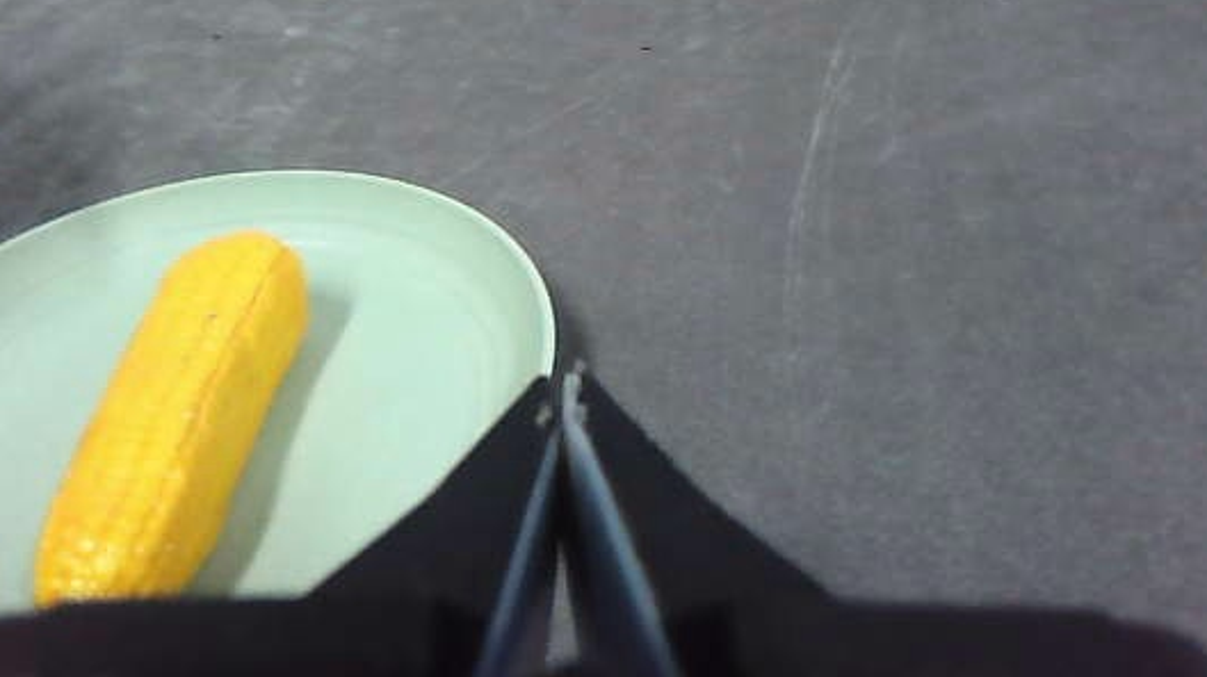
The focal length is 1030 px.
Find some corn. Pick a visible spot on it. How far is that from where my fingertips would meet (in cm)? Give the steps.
Where the fingertips would meet: at (562, 400), depth: about 13.4 cm
Corn: at (138, 514), depth: about 23.2 cm
Forward = object depth - fingertip depth = 23.2 - 13.4 = 9.8 cm
Right of the fingertips: about -9.6 cm
Down from the fingertips: about 4.4 cm
Distance = sqrt(forward^2 + right^2 + down^2) = sqrt(9.8^2 + (-9.6)^2 + 4.4^2) = 14.4 cm
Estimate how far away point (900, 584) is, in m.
0.25
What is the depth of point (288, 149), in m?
0.44
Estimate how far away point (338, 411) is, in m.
0.30
